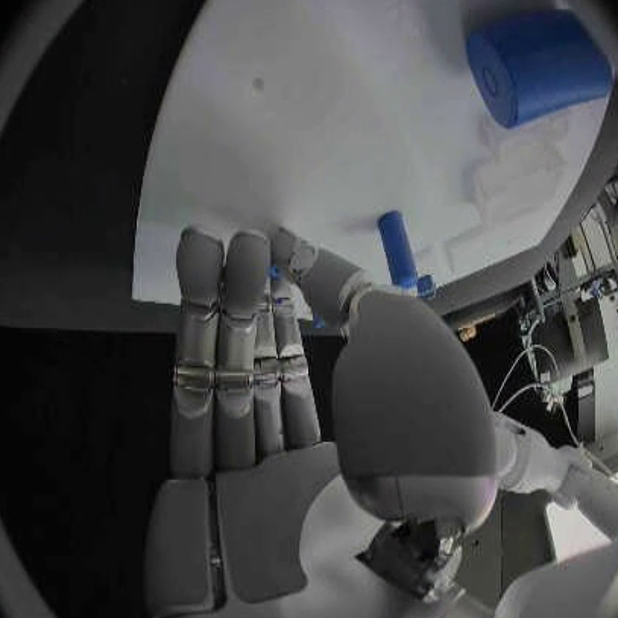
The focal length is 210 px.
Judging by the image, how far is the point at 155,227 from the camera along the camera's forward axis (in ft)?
0.300

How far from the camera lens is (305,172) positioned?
9.2 cm

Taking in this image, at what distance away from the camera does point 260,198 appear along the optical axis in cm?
10.0

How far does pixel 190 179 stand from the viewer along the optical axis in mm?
77

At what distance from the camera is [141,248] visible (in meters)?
0.099

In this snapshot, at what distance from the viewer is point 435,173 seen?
10.0 centimetres

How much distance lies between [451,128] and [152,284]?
21.6 cm

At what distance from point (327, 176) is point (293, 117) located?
0.034 metres

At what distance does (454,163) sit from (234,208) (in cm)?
13.0

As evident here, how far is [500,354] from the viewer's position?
177.8cm

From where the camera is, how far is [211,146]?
0.223 feet

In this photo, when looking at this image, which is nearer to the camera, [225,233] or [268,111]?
[268,111]

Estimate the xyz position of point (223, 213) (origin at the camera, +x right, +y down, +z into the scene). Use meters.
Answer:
(-0.047, -0.042, 0.102)

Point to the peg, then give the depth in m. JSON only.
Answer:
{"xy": [398, 248], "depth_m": 0.111}

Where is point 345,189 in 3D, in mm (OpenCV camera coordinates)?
(20, -55, 106)

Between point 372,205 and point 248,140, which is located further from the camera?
point 372,205

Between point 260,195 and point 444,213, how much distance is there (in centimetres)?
13.9

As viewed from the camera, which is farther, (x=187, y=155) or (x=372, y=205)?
(x=372, y=205)
